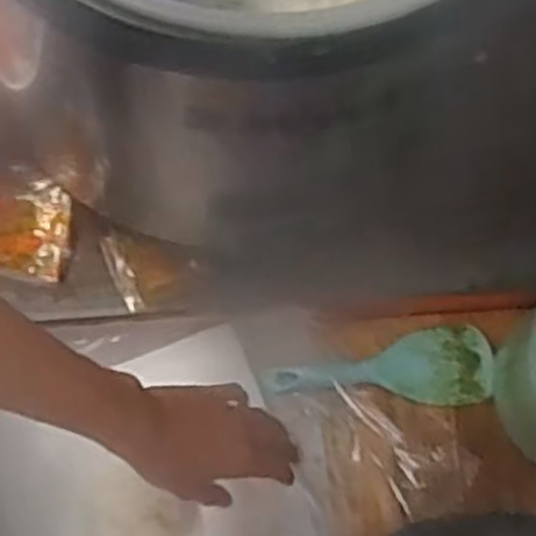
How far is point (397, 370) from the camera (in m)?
0.725
